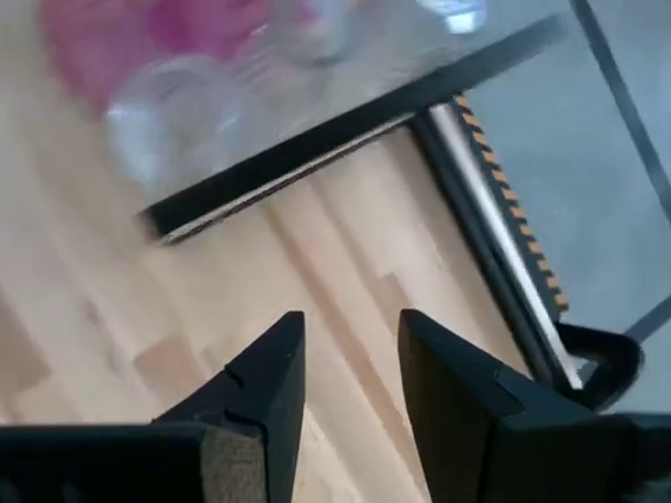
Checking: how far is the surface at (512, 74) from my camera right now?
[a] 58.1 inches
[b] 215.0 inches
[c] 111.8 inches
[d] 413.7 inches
a
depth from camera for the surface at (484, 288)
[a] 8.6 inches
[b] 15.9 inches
b
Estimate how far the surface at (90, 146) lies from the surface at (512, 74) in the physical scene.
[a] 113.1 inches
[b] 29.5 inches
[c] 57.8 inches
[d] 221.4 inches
c
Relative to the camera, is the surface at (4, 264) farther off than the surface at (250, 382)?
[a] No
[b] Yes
b
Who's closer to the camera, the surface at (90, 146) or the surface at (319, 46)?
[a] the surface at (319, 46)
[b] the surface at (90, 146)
a
